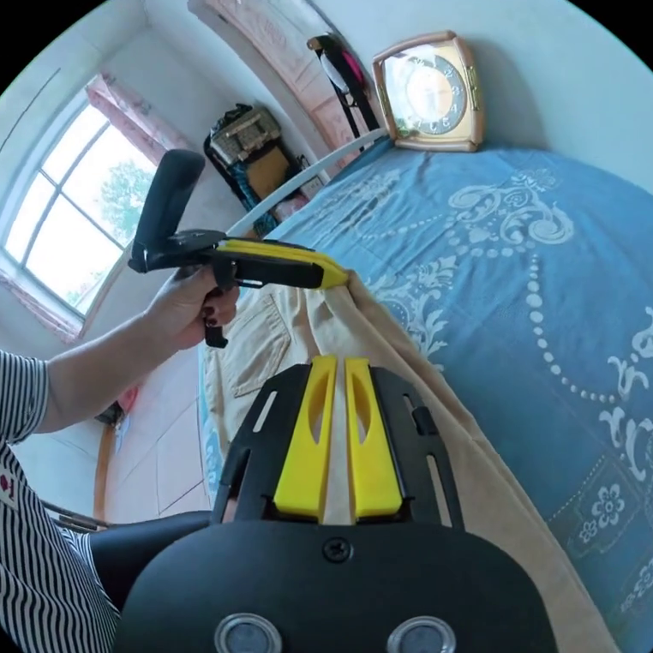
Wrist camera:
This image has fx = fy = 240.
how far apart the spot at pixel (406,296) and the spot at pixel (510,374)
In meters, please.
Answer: 0.227 m.
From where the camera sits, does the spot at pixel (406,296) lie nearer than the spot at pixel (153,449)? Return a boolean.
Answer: True
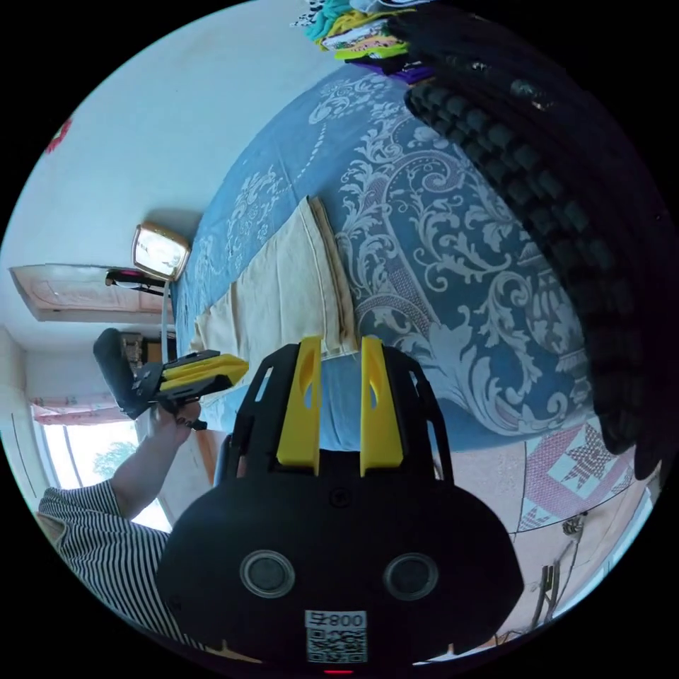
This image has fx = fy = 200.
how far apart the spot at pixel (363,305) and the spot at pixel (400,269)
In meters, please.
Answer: 0.074 m.
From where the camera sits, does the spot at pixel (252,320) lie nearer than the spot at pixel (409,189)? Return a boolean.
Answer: False
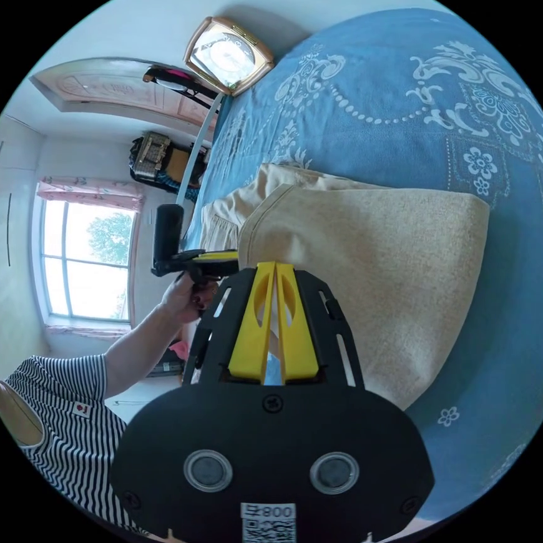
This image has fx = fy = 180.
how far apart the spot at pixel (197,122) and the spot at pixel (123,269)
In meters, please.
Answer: 3.469 m.
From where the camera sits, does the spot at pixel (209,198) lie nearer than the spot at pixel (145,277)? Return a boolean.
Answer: True
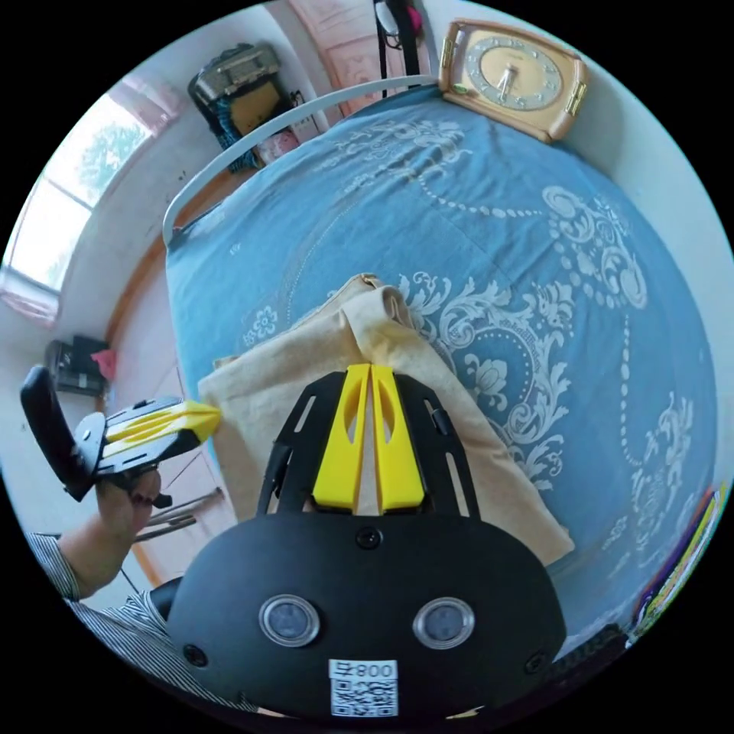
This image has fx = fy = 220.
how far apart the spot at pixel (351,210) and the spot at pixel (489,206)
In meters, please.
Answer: 0.268 m.
